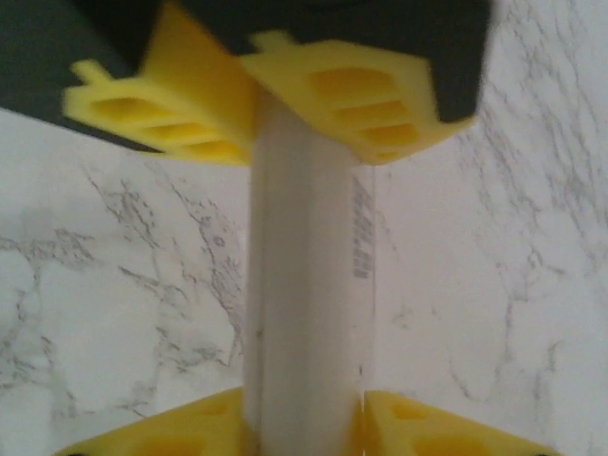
- How far are the surface at (x=180, y=296) and the surface at (x=99, y=440) from each other? (in millimeters) Use a full sentence.
- distance from the surface at (x=180, y=296) to the surface at (x=99, y=440) is roughly 119 millimetres
- Which has the larger depth value, the surface at (x=99, y=440) or the surface at (x=180, y=296)? Use a full sentence.
- Between the surface at (x=99, y=440) and the surface at (x=180, y=296), the object deeper in the scene is the surface at (x=180, y=296).
- the surface at (x=197, y=72) further from lens than the surface at (x=229, y=184)
- Nope
- In three-dimensional space, how far apart are the surface at (x=229, y=184) and the surface at (x=150, y=386)? (in millimeters) Use a full sentence.
- The 3D distance between the surface at (x=229, y=184) and the surface at (x=150, y=386) comes to 91 millimetres.
- As seen in the photo, which lies farther from the camera: the surface at (x=150, y=386) or the surface at (x=556, y=416)? Use a full sentence.
- Comparing the surface at (x=556, y=416) and the surface at (x=150, y=386), the more distant object is the surface at (x=556, y=416).
- Quick one: depth of the surface at (x=271, y=132)? (in millimeters) Use a full sentence.
- Measured from the camera, the surface at (x=271, y=132) is 79 millimetres away.
- What's the 3D distance the surface at (x=556, y=416) to the surface at (x=197, y=72)? (in millimeters) Reply in plain English.
- Straight-line distance, the surface at (x=556, y=416) to the surface at (x=197, y=72): 259 millimetres.
